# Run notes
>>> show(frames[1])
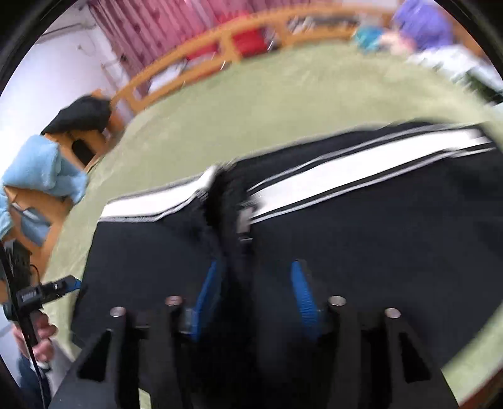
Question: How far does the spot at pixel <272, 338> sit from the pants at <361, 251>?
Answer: 83 mm.

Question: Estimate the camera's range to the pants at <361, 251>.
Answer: 118 mm.

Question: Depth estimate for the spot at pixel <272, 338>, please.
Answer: 104 mm.

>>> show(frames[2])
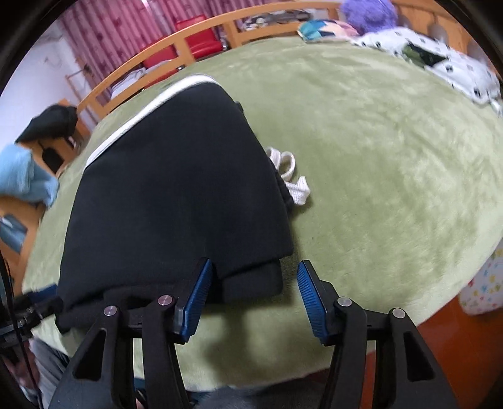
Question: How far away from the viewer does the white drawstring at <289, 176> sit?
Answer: 176 mm.

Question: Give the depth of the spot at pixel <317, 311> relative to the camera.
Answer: 75 mm.

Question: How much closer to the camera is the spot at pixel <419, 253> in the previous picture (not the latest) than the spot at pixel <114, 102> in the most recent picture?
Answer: 715 mm.

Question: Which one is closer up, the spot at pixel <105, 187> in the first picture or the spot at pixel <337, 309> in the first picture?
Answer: The spot at pixel <337, 309> in the first picture.

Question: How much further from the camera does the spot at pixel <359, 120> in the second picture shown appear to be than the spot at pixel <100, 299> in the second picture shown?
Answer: 79 mm.

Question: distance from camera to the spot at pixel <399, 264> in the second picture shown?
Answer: 109 mm.

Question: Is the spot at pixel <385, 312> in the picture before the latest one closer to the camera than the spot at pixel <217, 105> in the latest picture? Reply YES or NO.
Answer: YES.

